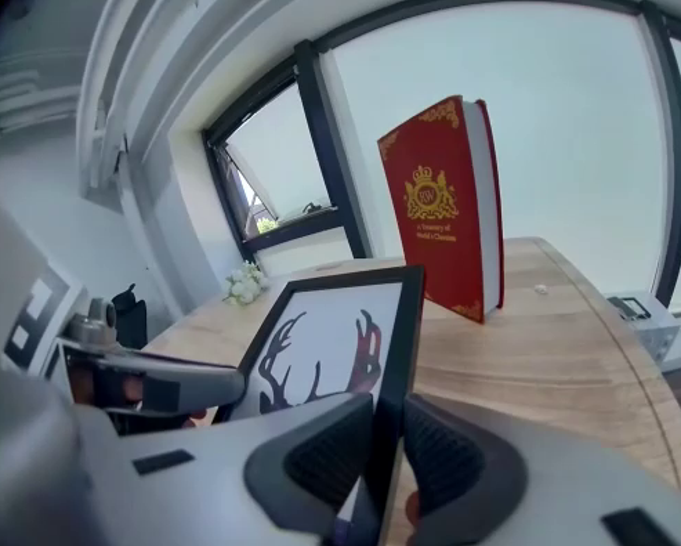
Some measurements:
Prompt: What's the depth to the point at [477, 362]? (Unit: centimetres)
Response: 17.8 centimetres.

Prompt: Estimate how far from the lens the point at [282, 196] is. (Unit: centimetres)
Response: 150.9 centimetres.

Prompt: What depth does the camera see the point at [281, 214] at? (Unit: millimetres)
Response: 1622 millimetres.

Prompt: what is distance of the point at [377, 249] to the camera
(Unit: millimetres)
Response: 1113 millimetres.

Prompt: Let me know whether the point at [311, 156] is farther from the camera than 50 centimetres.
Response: Yes.

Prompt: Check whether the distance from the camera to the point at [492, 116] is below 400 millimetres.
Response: No.

